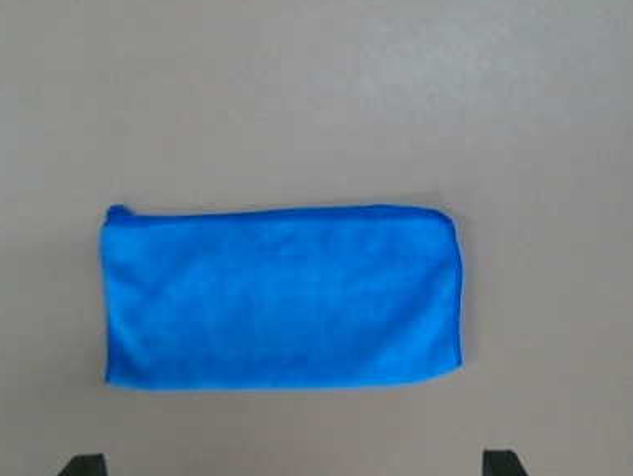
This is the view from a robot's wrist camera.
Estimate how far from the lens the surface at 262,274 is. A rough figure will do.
53cm

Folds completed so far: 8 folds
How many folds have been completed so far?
So far, 8 folds have been completed.

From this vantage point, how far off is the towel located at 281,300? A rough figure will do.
53cm

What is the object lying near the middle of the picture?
It is a folded blue cloth, like a small towel.

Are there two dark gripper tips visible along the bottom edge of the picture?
Yes, there are two.

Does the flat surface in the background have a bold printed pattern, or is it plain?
The surface is plain, with no bold printed pattern.

